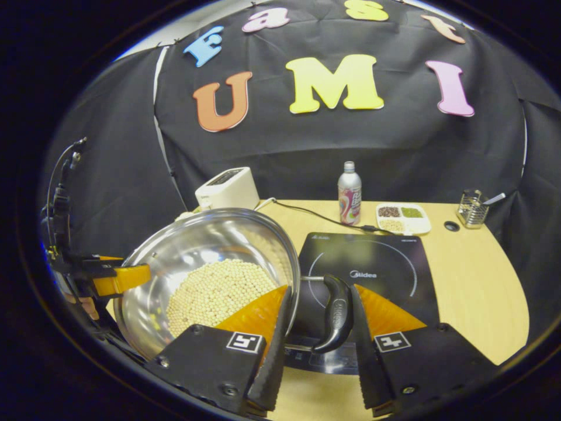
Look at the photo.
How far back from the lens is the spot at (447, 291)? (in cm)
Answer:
Roughly 22.2 cm.
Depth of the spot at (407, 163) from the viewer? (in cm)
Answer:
Roughly 58.7 cm.
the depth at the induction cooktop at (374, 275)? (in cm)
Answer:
Roughly 29.3 cm.
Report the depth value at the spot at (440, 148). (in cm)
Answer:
Roughly 48.4 cm.
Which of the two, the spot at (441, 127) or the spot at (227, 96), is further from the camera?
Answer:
The spot at (227, 96).
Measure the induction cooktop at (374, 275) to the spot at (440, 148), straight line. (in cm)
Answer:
Roughly 63.5 cm.
